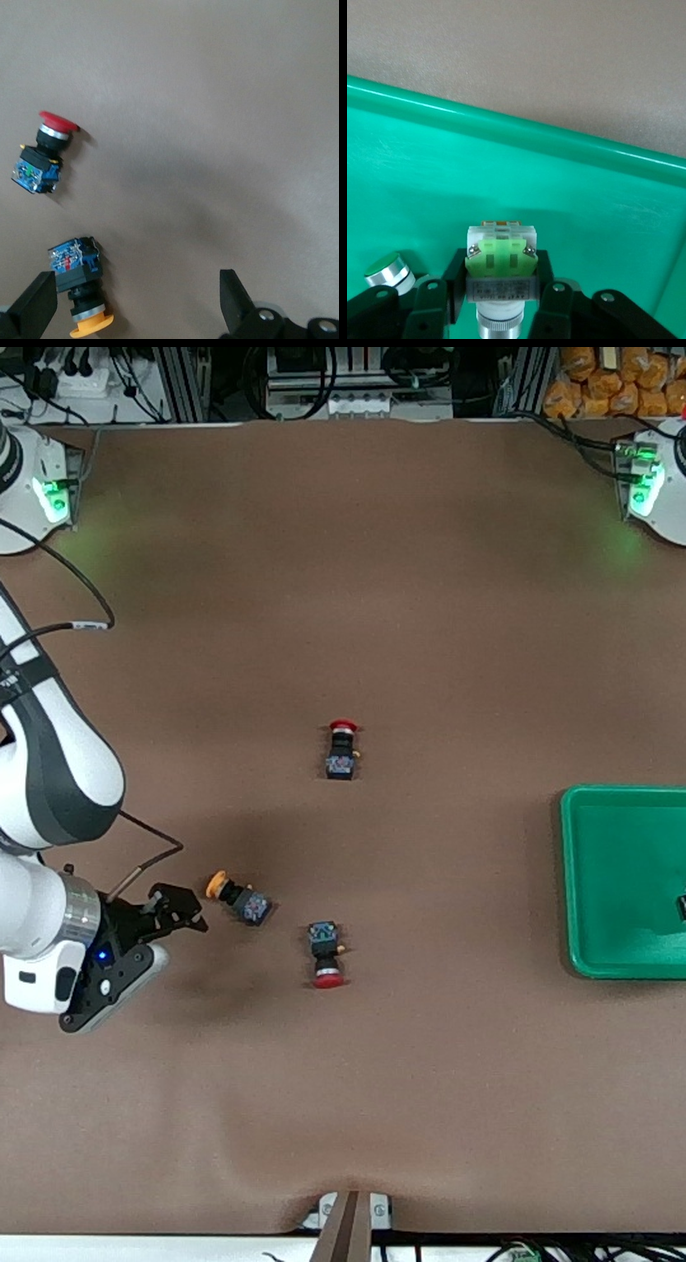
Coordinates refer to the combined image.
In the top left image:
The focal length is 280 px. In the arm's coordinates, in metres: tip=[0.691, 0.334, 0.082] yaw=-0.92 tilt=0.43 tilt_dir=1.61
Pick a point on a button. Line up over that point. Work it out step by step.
Button: at (80, 288)
Where the gripper would land: (177, 253)
Error right in the picture ≈ -0.081 m
Error up in the picture ≈ -0.029 m
Picture right, in the arm's axes = (cos(yaw), sin(yaw)) = (cos(-0.92), sin(-0.92)) = (0.606, -0.796)
Picture up, in the arm's axes = (-sin(yaw), cos(yaw)) = (0.796, 0.606)
Move = error right × picture right + error up × picture up = -0.081 × (0.606, -0.796) + (-0.029) × (0.796, 0.606) = (-0.072, 0.047) m
Target = tip + move = (0.691, 0.334) + (-0.072, 0.047) = (0.619, 0.381) m
Length of the move = √((-0.072)² + 0.047²) = 0.086 m
Already lined up (within 0.02 m)? 0.086 ≥ 0.02, so no
